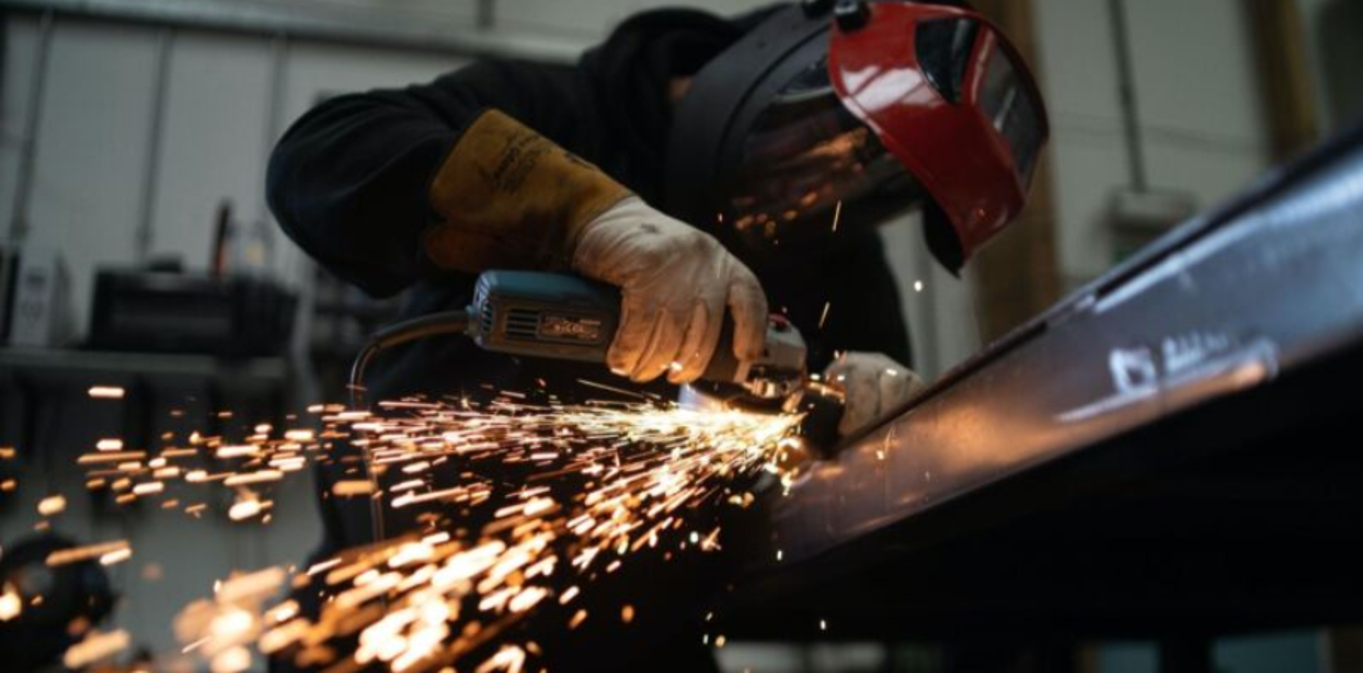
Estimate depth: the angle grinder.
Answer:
That's 118.3 cm.
